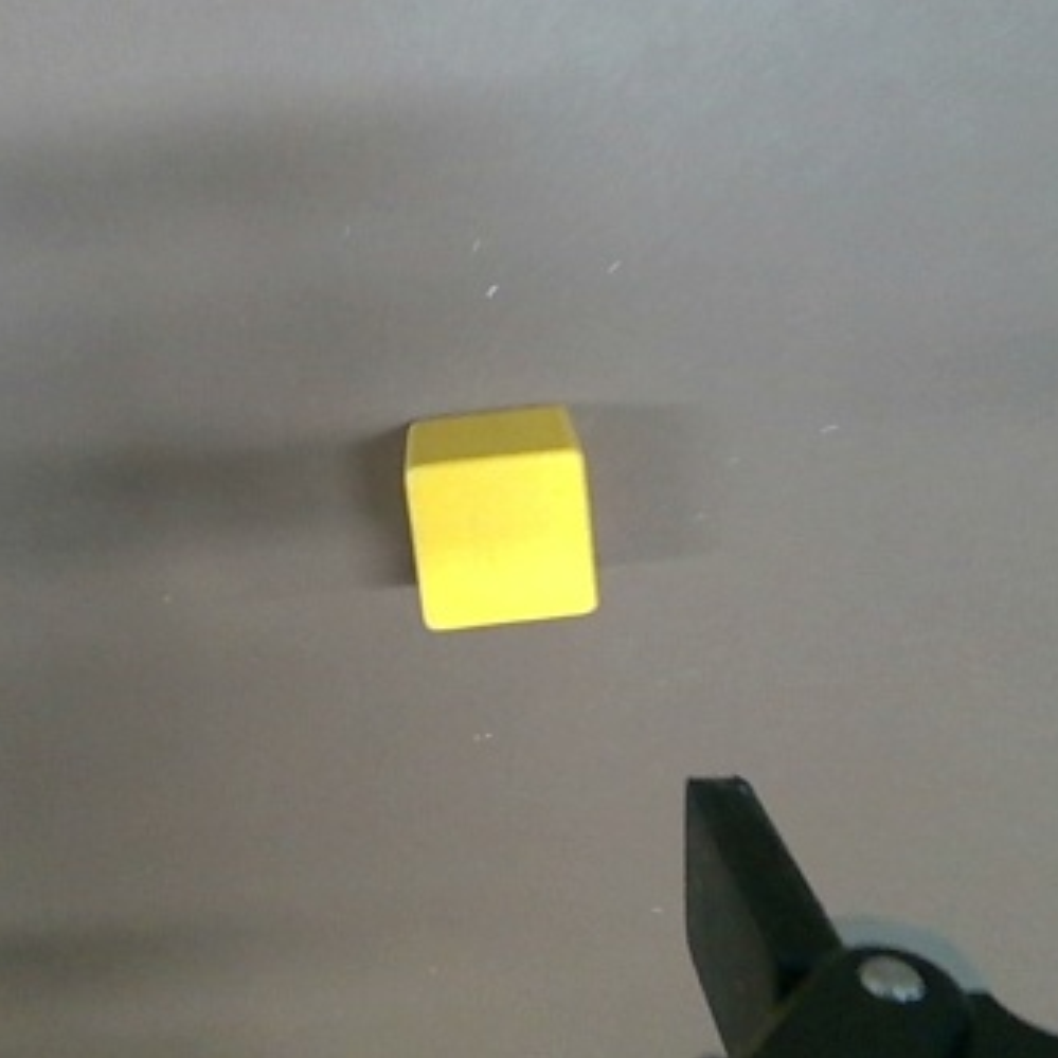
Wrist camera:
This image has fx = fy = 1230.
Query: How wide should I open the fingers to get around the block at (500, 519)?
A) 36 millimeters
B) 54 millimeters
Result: B
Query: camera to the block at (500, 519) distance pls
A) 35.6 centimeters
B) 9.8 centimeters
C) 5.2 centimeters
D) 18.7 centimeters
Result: A
